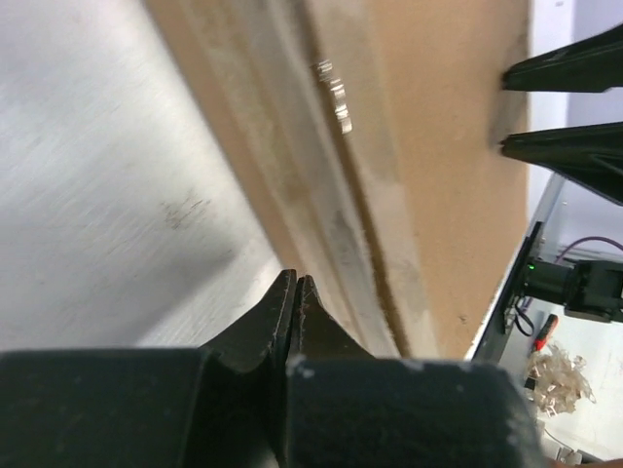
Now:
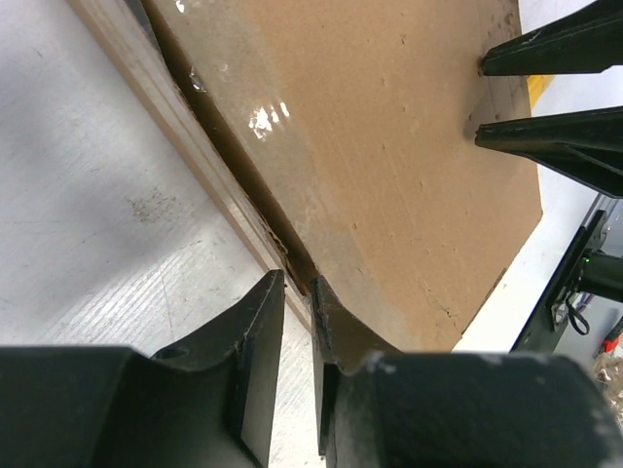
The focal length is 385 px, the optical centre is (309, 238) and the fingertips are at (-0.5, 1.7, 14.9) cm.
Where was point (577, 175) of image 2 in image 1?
[592, 186]
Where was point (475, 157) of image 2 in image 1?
[492, 166]
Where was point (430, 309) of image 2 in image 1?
[454, 317]
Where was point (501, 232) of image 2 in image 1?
[502, 241]
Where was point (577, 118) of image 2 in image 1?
[605, 129]
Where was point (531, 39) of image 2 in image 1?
[556, 57]
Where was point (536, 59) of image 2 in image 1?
[559, 76]
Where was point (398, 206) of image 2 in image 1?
[444, 213]
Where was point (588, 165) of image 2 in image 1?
[605, 176]
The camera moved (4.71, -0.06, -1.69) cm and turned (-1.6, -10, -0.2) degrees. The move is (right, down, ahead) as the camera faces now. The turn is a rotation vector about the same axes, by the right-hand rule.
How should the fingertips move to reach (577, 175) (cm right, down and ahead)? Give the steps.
Match in image 1: (592, 186)
Lens distortion: small
With the camera's turn undone = (592, 186) rotated by (1.6, 10, 0.2) degrees = (714, 167)
Shift in x = 714 - 577 = 137 px
Pixels from centre = 714 - 309 = 405 px
Depth = (focal length · move right - pixels from centre · move ahead) / shift = (385 · 4.71 - 405 · (-1.69)) / 137 = (1813.35 - (-684.45)) / 137 = 2497.8 / 137 = 18.2 cm
Right of the camera ≈ 12.9 cm
Down from the camera ≈ -3.0 cm
From the fingertips = (right, down, depth) - fingertips = (12.9, -3.0, 18.2) - (-0.5, 1.7, 14.9) = (13.4, -4.7, 3.3) cm
Between the fingers? no
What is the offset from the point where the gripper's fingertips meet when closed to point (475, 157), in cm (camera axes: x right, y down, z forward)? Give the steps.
Match in image 1: (492, 166)
Lens distortion: small
With the camera's turn undone = (492, 166) rotated by (1.6, 10, 0.2) degrees = (585, 147)
Shift in x = 585 - 475 = 110 px
Pixels from centre = 585 - 309 = 276 px
Depth = (focal length · move right - pixels from centre · move ahead) / shift = (385 · 4.71 - 276 · (-1.69)) / 110 = (1813.35 - (-466.44)) / 110 = 2279.79 / 110 = 20.7 cm
Right of the camera = (x - centre x) · depth / focal length = (475 - 309) · 20.7 / 385 = 8.9 cm
Down from the camera = (y - centre y) · depth / focal length = (157 - 238) · 20.7 / 385 = -4.4 cm
From the fingertips = (right, down, depth) - fingertips = (8.9, -4.4, 20.7) - (-0.5, 1.7, 14.9) = (9.4, -6.1, 5.8) cm
Between the fingers? no
